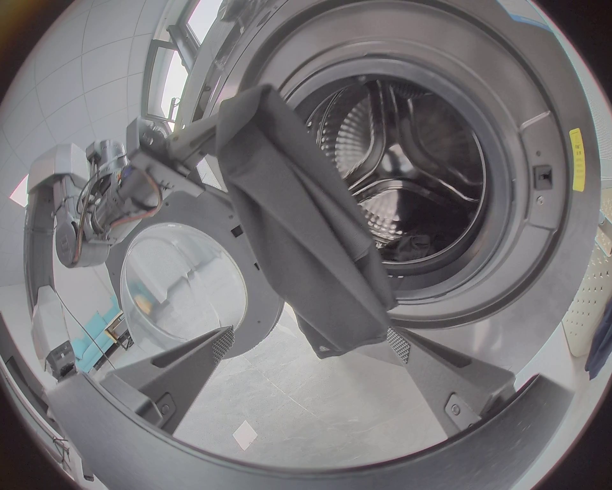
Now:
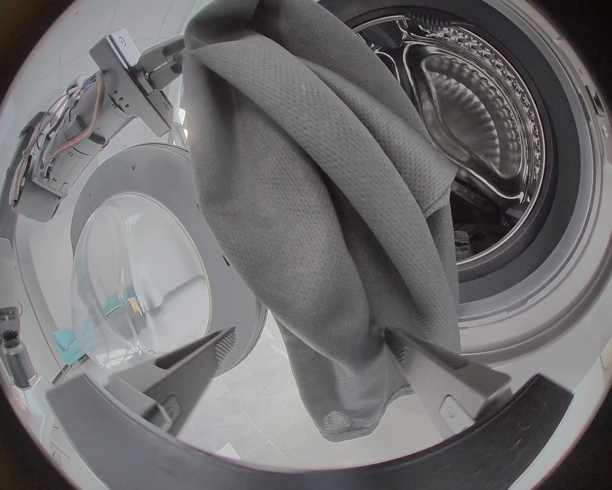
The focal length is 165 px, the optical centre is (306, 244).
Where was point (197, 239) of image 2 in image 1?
[231, 254]
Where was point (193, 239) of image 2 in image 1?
[227, 254]
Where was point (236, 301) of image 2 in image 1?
[263, 292]
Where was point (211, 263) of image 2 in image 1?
[243, 269]
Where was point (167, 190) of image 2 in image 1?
[200, 221]
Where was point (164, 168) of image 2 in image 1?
[194, 203]
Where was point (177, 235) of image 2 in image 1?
[214, 253]
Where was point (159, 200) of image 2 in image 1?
[195, 228]
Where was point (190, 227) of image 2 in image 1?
[224, 246]
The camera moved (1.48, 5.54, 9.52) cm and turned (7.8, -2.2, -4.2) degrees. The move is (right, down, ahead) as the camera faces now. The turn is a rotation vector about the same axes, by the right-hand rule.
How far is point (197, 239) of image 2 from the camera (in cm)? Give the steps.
Same point in image 1: (231, 254)
Lens distortion: too large to triangulate
Depth ≈ 19.8 cm
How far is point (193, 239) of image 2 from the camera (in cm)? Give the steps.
Same point in image 1: (227, 254)
Lens distortion: too large to triangulate
Depth ≈ 19.7 cm
